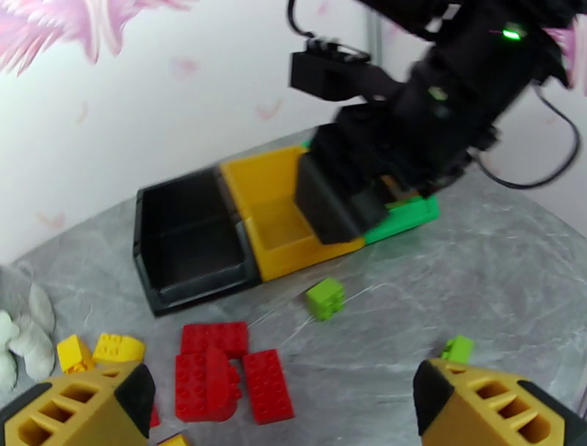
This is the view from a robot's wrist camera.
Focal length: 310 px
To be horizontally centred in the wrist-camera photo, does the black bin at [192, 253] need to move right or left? Right.
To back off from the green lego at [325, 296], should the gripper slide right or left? Left.
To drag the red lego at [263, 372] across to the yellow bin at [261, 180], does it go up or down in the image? Up.
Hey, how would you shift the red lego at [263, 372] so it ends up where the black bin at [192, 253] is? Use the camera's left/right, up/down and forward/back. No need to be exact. 102mm to the left, 90mm up, 150mm forward.
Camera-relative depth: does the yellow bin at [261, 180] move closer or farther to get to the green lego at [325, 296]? Closer.
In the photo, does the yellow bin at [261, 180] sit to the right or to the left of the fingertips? Left.
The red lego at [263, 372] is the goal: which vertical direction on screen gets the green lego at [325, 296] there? Down.
